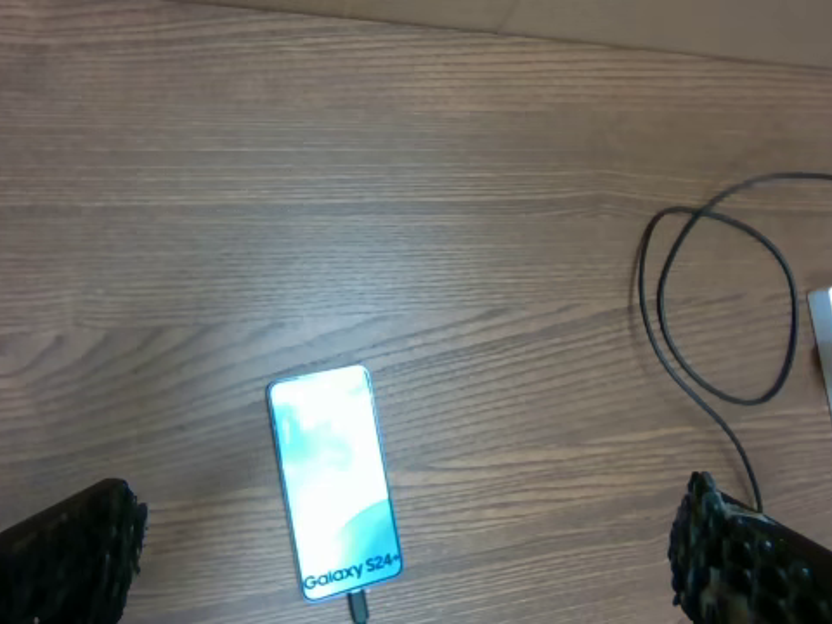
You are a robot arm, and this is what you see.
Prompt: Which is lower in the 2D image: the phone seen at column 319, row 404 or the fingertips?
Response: The fingertips.

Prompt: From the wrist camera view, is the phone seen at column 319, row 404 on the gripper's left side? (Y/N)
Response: Y.

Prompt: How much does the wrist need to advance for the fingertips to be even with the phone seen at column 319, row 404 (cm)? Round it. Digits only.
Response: 27

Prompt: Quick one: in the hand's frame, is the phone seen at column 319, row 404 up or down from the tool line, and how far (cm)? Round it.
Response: down: 17

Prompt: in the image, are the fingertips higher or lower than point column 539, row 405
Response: Lower.

